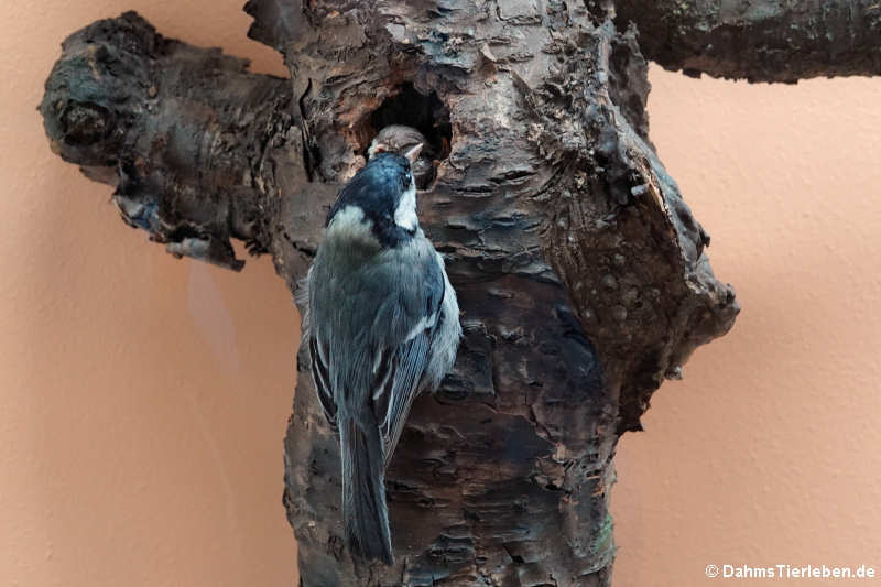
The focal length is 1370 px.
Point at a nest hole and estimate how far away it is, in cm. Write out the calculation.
Location: (419, 120)
Endpoints: (385, 99), (446, 158)
Span in the image = √((446 − 385)² + (158 − 99)²) = 85 px
Real span ≈ 2.8 cm
Distance from the camera = focal length × real span / span in the image = 1370 × 2.8 / 85 = 45.1 cm
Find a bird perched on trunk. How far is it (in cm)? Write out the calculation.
Location: (377, 333)
Endpoints: (367, 557), (383, 154)
Span in the image = √((383 − 367)² + (557 − 154)²) = 403 px
Real span ≈ 12.4 cm
Distance from the camera = focal length × real span / span in the image = 1370 × 12.4 / 403 = 42.2 cm
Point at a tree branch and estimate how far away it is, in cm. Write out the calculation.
Location: (178, 140)
Endpoints: (62, 45), (313, 243)
Span in the image = √((313 − 62)² + (243 − 45)²) = 320 px
Real span ≈ 12.1 cm
Distance from the camera = focal length × real span / span in the image = 1370 × 12.1 / 320 = 51.8 cm
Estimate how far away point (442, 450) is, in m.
0.433
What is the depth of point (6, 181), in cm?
55.8
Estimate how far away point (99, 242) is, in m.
0.569
